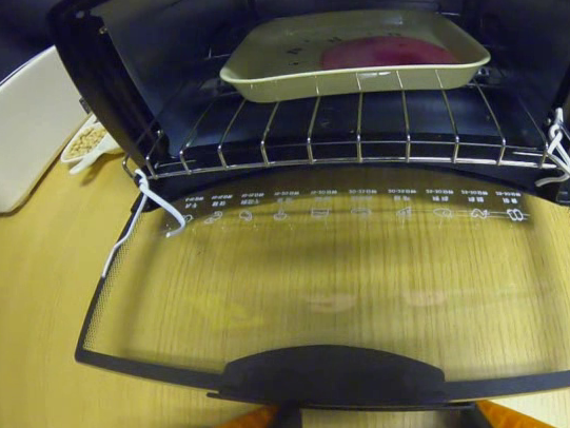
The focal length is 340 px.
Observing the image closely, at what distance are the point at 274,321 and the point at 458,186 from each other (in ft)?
0.465

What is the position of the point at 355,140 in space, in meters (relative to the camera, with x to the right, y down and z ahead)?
(0.032, -0.042, 0.163)

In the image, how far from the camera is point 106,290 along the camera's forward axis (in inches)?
8.44

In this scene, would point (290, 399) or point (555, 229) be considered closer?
point (290, 399)

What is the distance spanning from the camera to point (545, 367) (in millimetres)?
111

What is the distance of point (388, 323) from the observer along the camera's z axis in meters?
0.150

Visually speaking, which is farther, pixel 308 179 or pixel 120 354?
pixel 308 179

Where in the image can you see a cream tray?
(354, 54)

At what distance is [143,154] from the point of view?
0.197 m

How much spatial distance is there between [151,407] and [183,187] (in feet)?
0.501

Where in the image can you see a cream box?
(6, 134)

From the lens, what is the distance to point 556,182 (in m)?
0.133

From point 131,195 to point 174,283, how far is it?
0.121 meters

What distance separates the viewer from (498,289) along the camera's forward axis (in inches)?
5.72

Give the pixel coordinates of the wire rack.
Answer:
[344, 134]

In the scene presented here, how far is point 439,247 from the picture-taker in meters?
0.170

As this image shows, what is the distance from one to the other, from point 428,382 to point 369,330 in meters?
0.041

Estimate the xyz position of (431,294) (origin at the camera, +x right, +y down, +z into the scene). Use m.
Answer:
(0.071, 0.045, 0.153)

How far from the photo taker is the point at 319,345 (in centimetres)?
14.9

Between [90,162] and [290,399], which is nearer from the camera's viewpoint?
[290,399]
